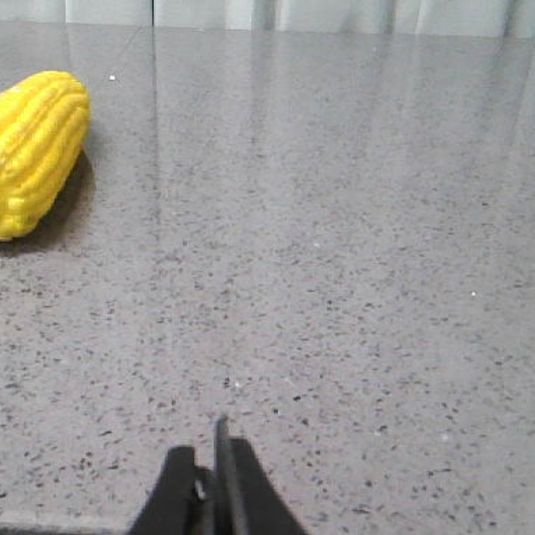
Q1. Forward gap along the approach axis between gripper tips and the corn?
a: 0.312 m
b: 0.191 m
A1. b

Q2. How much should the hand move in the plane at right angles to the fingers to point right at the corn?
a: 0.080 m to the right, then 0.030 m up
b: 0.080 m to the right, then 0.030 m down
c: 0.080 m to the left, then 0.030 m down
d: 0.080 m to the left, then 0.030 m up
A2. d

